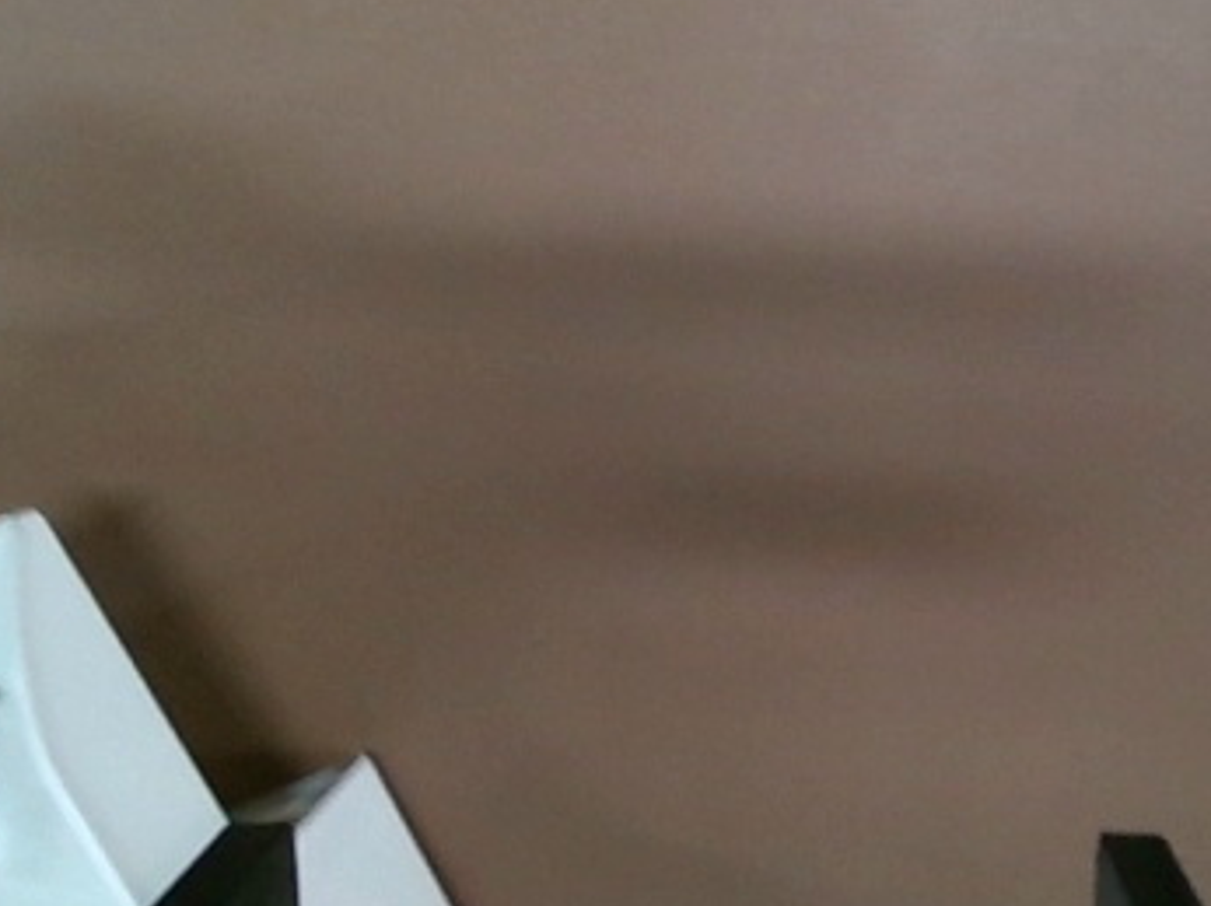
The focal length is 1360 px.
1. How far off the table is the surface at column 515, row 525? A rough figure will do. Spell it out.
Zero millimetres
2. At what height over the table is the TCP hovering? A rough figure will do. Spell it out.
Three hundred fifty-six millimetres
